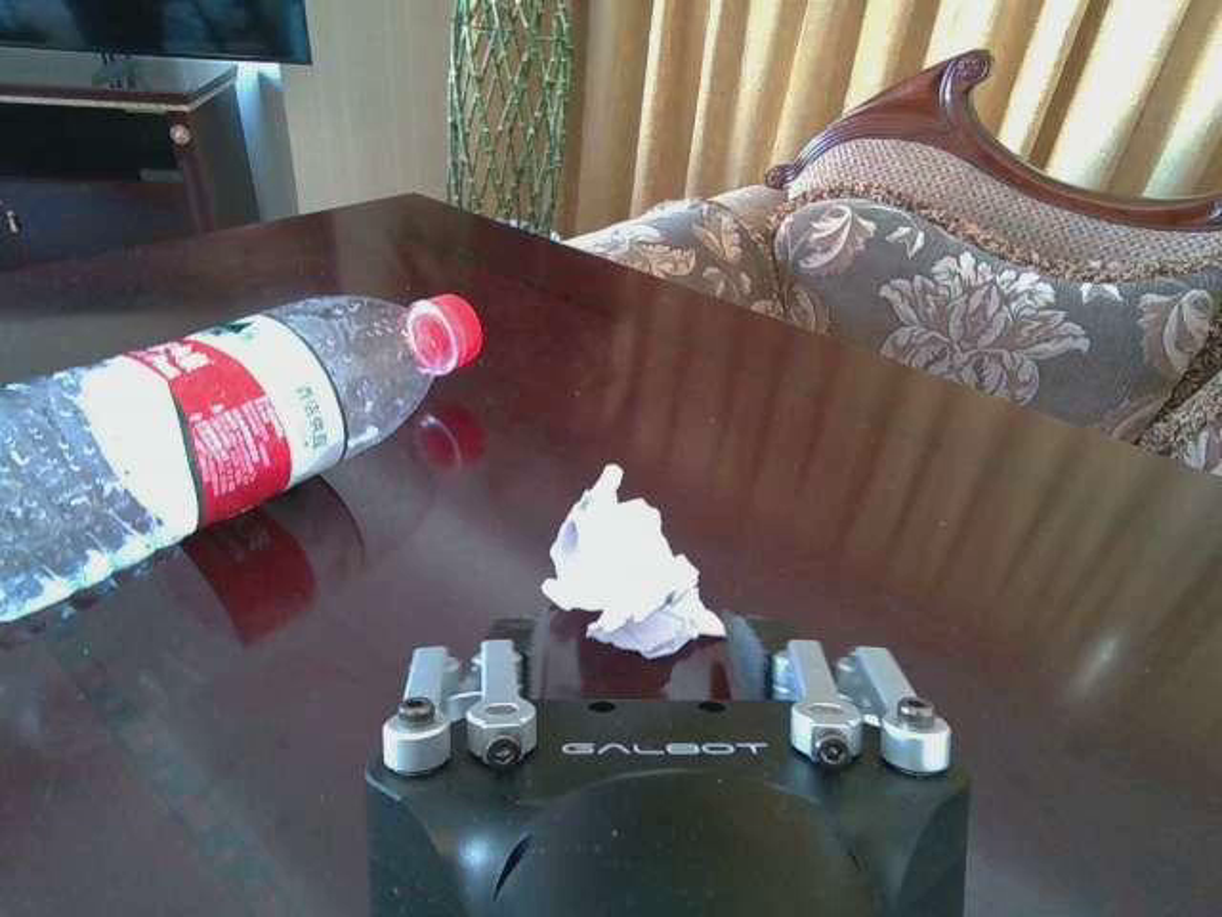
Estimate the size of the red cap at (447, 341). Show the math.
Actual size ≈ 3.3 cm
Edges: (428, 298), (459, 367)
Size in pixels = √((459 − 428)² + (367 − 298)²) = 76 px
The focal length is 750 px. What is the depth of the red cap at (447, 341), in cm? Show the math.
Distance = focal length × actual size ÷ size in pixels = 750 × 3.3 ÷ 76 = 32.6 cm
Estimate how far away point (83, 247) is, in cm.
188.7
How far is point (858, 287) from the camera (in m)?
1.28
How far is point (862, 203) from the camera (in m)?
1.29
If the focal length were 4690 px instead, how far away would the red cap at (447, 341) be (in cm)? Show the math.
Distance = focal length × actual size ÷ size in pixels = 4690 × 3.3 ÷ 76 = 203.6 cm
